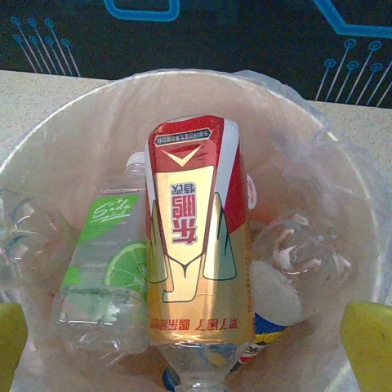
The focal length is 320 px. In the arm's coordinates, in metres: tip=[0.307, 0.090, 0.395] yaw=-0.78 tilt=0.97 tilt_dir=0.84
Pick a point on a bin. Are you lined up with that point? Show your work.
Bin: at (54, 163)
Where the gripper would land if lowered straight down: (194, 342)
Gap right in the image ~ -0.116 m
Gap up in the image ~ 0.144 m
Image right, in the arm's axes = (cos(yaw), sin(yaw)) = (cos(-0.78), sin(-0.78)) = (0.711, -0.703)
Image up, in the arm's axes = (-sin(yaw), cos(yaw)) = (0.703, 0.711)
Move = gap right * image right + gap up * image up = -0.116 * (0.711, -0.703) + 0.144 * (0.703, 0.711) = (0.019, 0.184) m
Target = tip + move = (0.307, 0.090) + (0.019, 0.184) = (0.326, 0.274) m
Length of the move = sqrt(0.019**2 + 0.184**2) = 0.185 m
Lined up (within 0.02 m)? 0.185 >= 0.02, so no
